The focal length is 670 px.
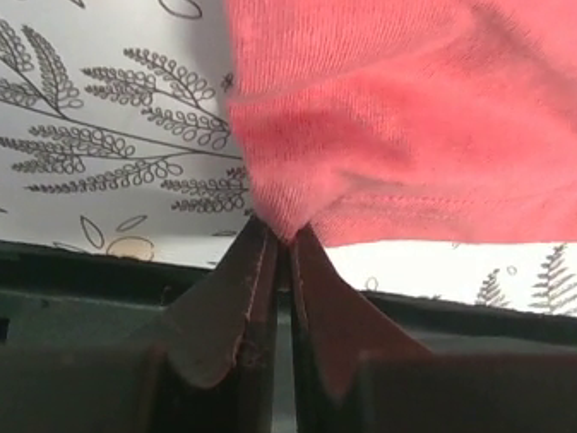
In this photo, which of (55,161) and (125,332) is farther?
(125,332)

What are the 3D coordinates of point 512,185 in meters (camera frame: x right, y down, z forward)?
(0.052, -0.007, 0.155)

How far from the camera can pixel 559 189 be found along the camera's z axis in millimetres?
164

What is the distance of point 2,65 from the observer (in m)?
0.109

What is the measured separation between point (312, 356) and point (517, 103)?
0.086m

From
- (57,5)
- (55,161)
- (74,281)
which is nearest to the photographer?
(57,5)

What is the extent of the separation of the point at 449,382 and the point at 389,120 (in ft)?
0.330

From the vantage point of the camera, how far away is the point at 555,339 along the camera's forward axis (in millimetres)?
232

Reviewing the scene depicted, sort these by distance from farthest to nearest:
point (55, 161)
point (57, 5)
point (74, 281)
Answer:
point (74, 281) > point (55, 161) > point (57, 5)

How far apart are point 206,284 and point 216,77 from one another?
40mm

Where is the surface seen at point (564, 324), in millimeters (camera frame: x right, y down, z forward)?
(91, 35, 225)

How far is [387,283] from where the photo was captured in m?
0.181

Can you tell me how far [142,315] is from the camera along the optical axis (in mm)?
171

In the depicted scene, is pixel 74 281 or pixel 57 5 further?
pixel 74 281

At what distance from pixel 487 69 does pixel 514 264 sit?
77 millimetres

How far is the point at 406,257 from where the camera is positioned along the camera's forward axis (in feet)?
0.575

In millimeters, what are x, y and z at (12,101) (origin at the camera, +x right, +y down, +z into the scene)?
(-48, -20, 114)

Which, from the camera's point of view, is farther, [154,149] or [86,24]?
[154,149]

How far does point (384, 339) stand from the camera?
3.29 inches

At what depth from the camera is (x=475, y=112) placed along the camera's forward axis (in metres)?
0.136

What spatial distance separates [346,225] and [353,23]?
52 mm

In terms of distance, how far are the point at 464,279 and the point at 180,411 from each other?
6.23 inches

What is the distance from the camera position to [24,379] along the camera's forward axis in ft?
0.110
